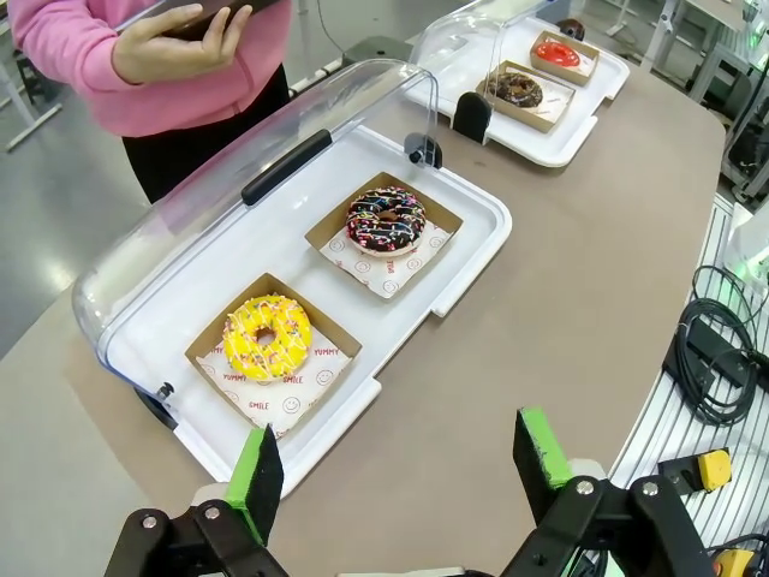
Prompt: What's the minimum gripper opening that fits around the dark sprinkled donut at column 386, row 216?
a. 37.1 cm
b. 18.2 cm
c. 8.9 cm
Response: c. 8.9 cm

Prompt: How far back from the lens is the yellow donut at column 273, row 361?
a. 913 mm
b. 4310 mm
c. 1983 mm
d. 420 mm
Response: d. 420 mm

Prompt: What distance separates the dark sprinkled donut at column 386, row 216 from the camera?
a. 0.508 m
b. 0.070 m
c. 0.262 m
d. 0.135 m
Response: a. 0.508 m

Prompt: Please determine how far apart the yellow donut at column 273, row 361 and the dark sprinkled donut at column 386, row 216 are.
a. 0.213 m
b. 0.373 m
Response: a. 0.213 m

